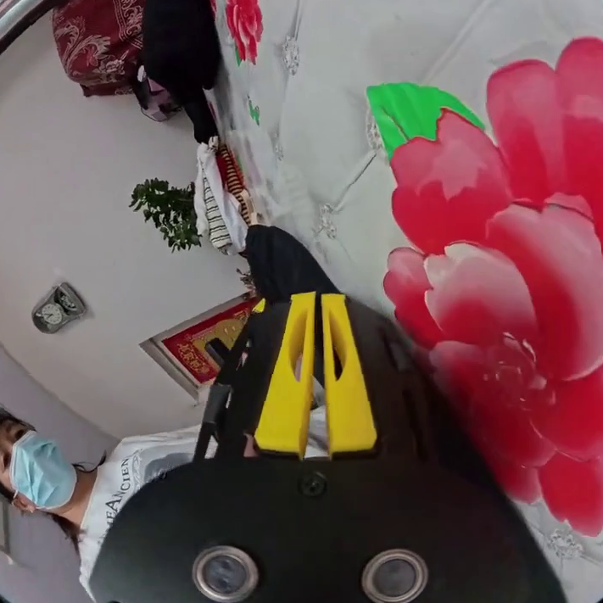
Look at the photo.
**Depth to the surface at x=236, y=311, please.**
212.4cm.

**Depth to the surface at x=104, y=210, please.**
110.3cm.

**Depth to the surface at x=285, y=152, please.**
22.5cm.

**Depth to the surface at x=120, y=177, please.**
105.1cm.

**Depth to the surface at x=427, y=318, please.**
12.4cm.

